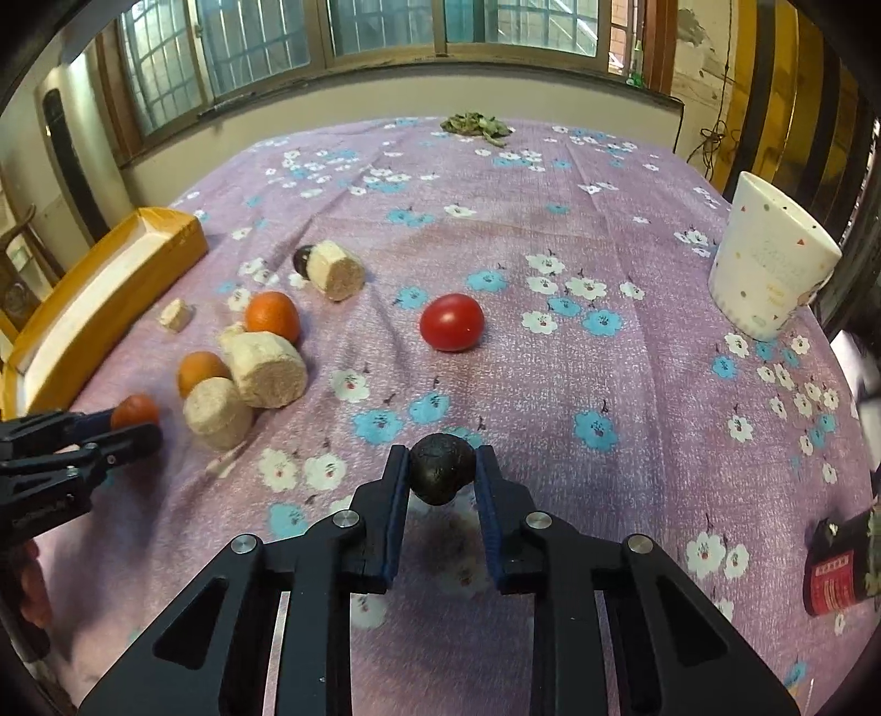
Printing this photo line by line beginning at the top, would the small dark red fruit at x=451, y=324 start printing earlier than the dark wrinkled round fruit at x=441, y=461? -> Yes.
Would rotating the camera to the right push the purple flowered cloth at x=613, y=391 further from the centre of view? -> No.
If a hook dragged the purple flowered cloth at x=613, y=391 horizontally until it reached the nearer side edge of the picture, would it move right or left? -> Right.
